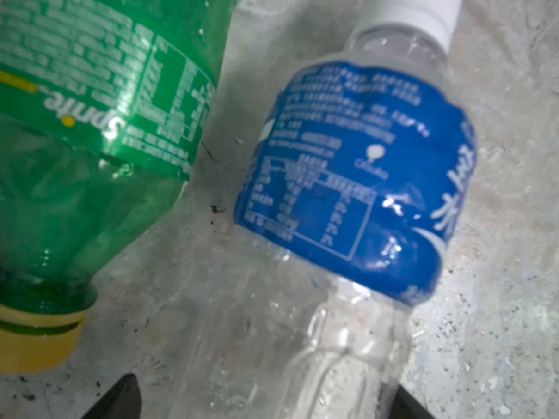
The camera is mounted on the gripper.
<question>Along the gripper's pointing direction, would the green bottle seen at (89, 69) lie beyond a 30mm advance?</question>
<answer>no</answer>
<question>How far away from the viewer does the blue label seen at (349, 166) sit, in millimeters? A rough figure will do.</question>
<answer>It's roughly 71mm from the lens.</answer>
<question>How do I reposition the tool tip sideways and up or down so it's aimed at the blue label seen at (349, 166), in millimeters? A rough figure will do.</question>
<answer>Jog 22mm right and 64mm up.</answer>
